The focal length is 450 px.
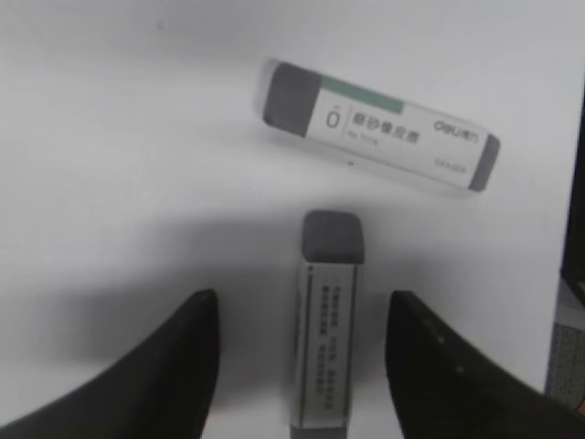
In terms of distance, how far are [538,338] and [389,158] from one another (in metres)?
0.08

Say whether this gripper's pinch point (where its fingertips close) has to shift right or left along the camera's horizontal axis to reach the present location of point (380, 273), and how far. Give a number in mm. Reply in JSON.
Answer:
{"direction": "right", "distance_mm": 22}

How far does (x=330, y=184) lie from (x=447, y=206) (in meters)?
0.03

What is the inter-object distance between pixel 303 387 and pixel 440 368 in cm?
4.9

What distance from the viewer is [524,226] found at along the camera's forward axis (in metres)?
0.13

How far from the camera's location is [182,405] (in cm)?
8.9

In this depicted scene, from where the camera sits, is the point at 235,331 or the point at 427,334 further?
the point at 235,331

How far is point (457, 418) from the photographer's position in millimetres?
73

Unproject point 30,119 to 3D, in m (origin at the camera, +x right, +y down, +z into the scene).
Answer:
(-0.061, -0.020, 0.105)

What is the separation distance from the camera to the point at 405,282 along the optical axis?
0.13 m

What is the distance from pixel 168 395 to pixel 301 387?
49 mm

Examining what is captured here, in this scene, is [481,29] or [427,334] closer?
[427,334]

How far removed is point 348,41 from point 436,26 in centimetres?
2.3

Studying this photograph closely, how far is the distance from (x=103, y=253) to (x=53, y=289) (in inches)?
0.59

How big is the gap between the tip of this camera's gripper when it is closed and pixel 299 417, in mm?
22

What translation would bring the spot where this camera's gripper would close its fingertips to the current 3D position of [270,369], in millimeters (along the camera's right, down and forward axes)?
(-9, 11, 6)

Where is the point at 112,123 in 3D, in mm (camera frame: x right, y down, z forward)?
(-43, -19, 108)

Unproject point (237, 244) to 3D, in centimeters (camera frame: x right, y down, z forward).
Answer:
(-1.5, 1.1, 11.8)

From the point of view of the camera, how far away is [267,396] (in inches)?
5.00

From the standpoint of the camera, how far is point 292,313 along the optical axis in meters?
0.12

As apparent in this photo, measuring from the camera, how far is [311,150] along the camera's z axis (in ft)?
0.39

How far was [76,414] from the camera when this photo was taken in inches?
2.60

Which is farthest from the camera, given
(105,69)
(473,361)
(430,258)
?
(430,258)

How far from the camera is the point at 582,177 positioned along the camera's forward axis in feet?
0.44

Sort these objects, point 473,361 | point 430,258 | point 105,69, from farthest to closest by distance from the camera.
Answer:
point 430,258
point 105,69
point 473,361

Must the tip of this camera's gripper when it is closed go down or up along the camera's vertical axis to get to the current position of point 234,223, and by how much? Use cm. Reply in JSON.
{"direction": "up", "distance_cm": 3.0}

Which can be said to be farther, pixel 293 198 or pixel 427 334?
pixel 293 198
